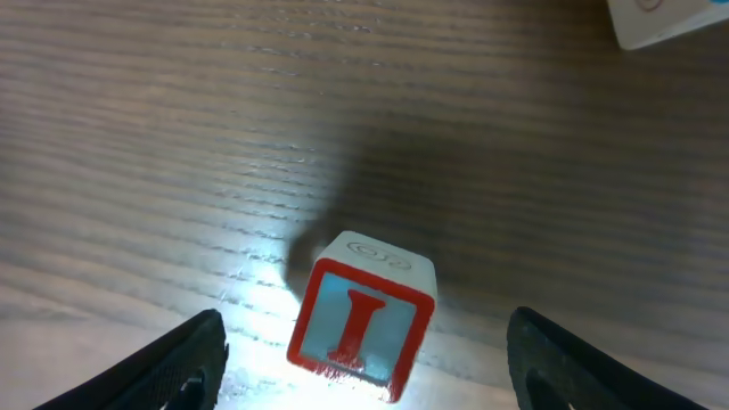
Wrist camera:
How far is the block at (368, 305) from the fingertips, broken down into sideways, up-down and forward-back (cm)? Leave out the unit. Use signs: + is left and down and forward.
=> [-0.2, -1.4, -0.4]
